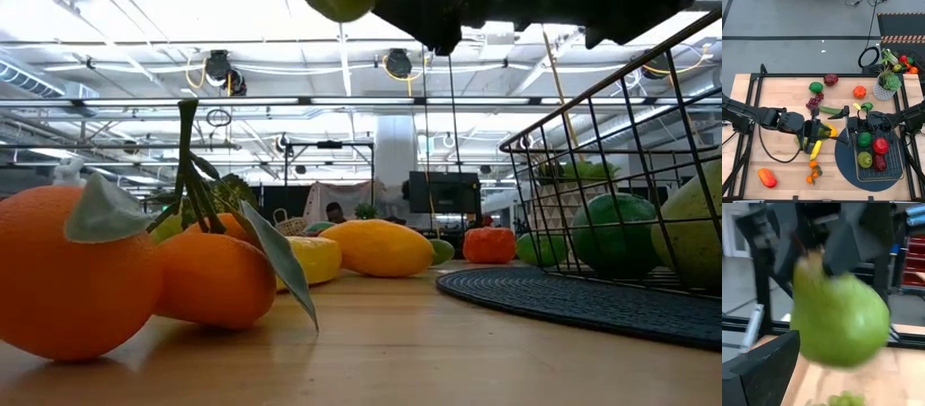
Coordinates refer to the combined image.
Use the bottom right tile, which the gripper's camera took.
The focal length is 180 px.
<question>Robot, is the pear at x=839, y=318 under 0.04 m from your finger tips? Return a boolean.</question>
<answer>True</answer>
